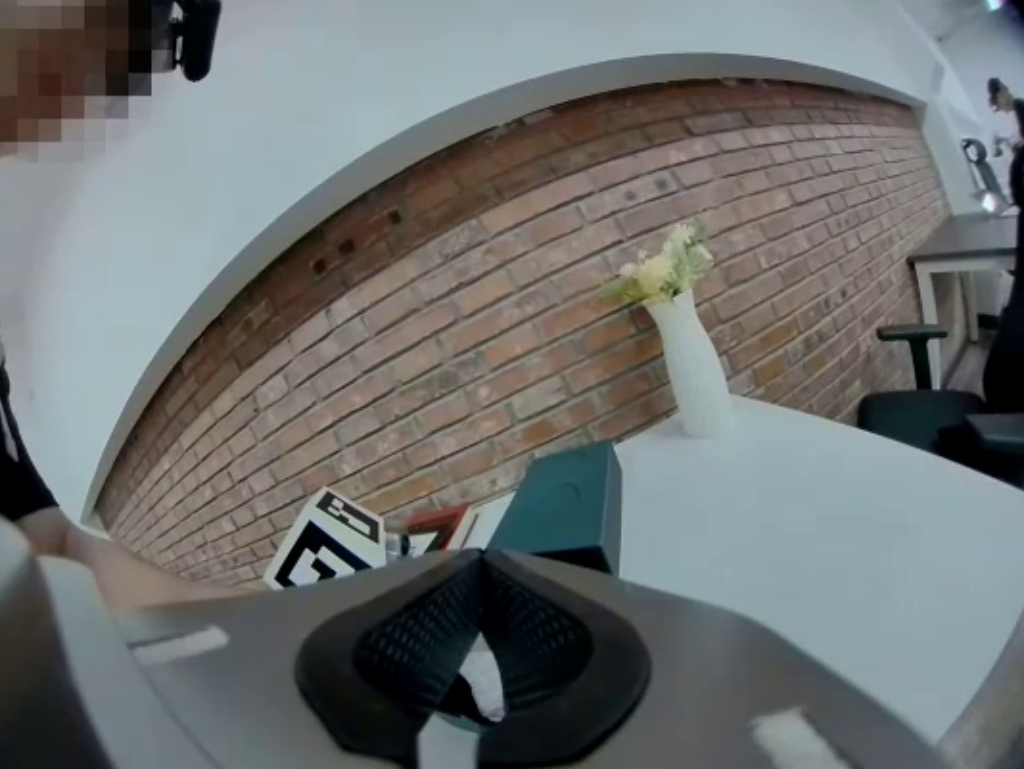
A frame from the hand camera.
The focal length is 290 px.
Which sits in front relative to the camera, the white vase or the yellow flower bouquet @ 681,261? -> The yellow flower bouquet.
